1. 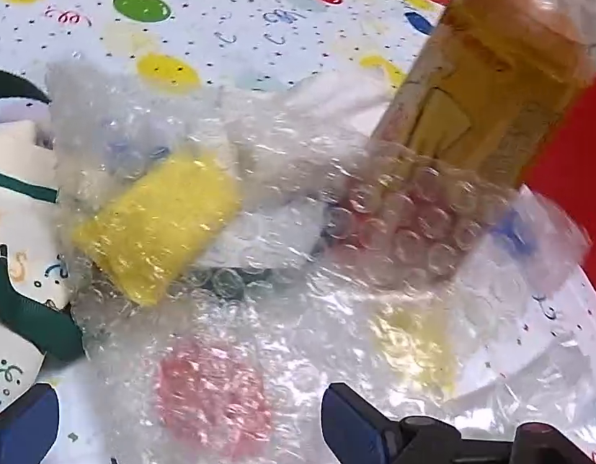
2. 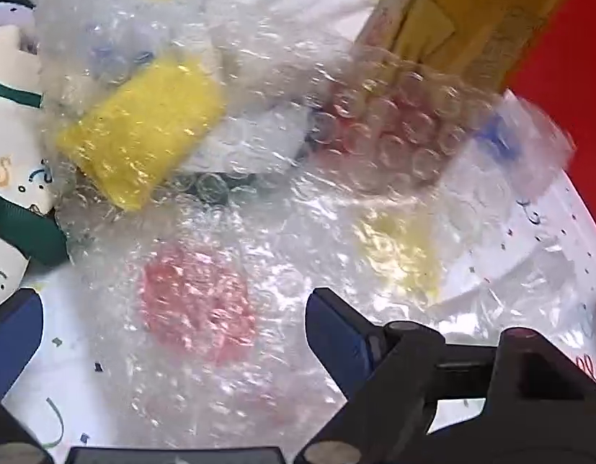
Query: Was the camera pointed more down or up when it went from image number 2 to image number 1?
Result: up
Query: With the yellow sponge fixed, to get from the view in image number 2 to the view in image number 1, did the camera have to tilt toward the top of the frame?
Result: yes
